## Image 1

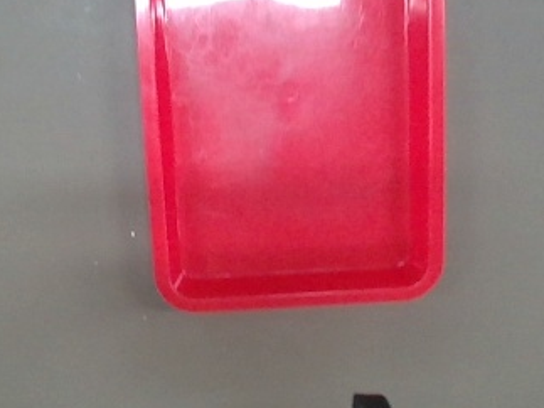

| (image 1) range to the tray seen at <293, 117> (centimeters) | 60 |
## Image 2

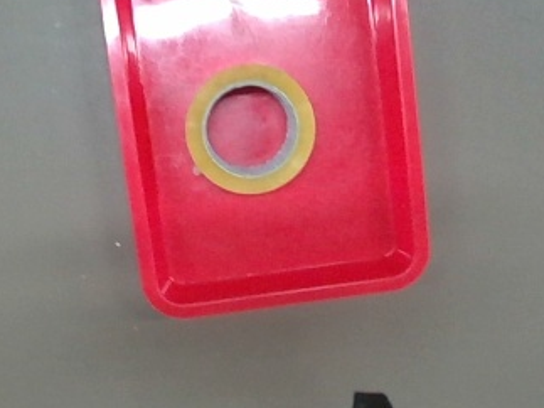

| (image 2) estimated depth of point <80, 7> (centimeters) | 57 |
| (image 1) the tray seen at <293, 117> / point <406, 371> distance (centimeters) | 28 |
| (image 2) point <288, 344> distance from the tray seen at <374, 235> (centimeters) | 14 |
